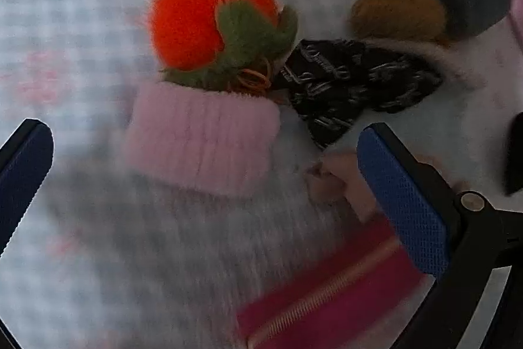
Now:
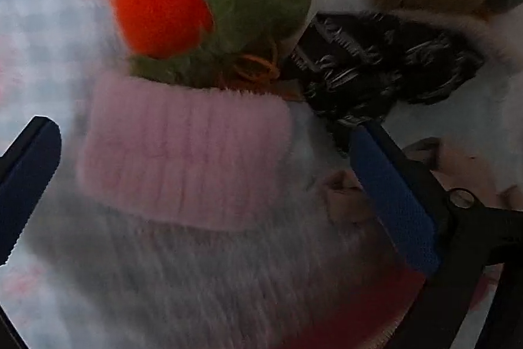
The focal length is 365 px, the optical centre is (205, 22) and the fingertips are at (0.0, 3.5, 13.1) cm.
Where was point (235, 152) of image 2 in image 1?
[237, 138]
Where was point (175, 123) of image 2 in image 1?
[195, 115]
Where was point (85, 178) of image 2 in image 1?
[128, 155]
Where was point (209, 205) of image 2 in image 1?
[218, 173]
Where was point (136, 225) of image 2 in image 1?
[160, 196]
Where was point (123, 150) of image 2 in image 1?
[157, 134]
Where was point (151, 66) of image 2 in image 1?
[180, 75]
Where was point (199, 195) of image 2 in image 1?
[211, 167]
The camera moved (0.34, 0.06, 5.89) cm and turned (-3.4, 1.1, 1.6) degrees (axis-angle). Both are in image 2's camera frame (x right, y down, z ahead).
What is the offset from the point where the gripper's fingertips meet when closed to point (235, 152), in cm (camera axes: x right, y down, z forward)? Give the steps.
Same point in image 1: (237, 138)
Lens distortion: small
Corrected for the turn = (237, 138) rotated by (3.4, -1.1, -1.6) degrees = (232, 114)
Disparity in y = 114 - 152 = -38 px
Pixels from centre = 114 - 22 = 92 px
Depth = (focal length * move down - pixels from centre * move ahead) / disparity = (365 * 0.06 - 92 * 5.89) / (-38) = (21.9 - 541.88) / (-38) = -519.98 / (-38) = 13.7 cm
Right of the camera: about 1.2 cm
Down from the camera: about 5.1 cm
Offset = (right, down, depth) - fingertips = (1.2, 5.1, 13.7) - (0.0, 3.5, 13.1) = (1.2, 1.6, 0.6) cm
Between the fingers? maybe
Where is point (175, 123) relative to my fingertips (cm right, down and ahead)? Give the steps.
Same point in image 1: (195, 115)
Lens distortion: small
Corrected for the turn = (195, 115) rotated by (3.4, -1.1, -1.6) degrees = (190, 93)
Disparity in y = 93 - 123 = -30 px
Pixels from centre = 93 - 22 = 71 px
Depth = (focal length * move down - pixels from centre * move ahead) / disparity = (365 * 0.06 - 71 * 5.89) / (-30) = (21.9 - 418.19) / (-30) = -396.29 / (-30) = 13.2 cm
Right of the camera = (x - centre x) * depth / focal length = (175 - 205) * 13.2 / 365 = -1.1 cm
Down from the camera = (y - centre y) * depth / focal length = (123 - 22) * 13.2 / 365 = 3.7 cm
Offset = (right, down, depth) - fingertips = (-1.1, 3.7, 13.2) - (0.0, 3.5, 13.1) = (-1.1, 0.2, 0.1) cm
Between the fingers? yes
